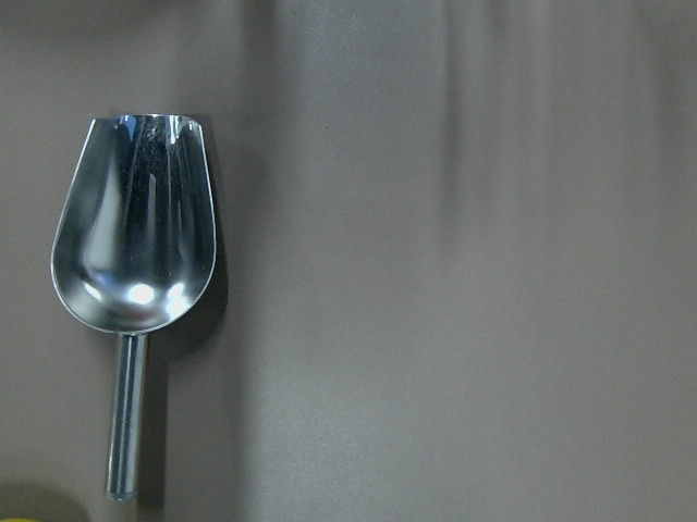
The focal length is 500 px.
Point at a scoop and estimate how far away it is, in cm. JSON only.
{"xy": [134, 245], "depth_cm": 31.8}
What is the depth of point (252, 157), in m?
0.346
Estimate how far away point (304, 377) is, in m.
0.350
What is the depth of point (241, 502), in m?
0.349
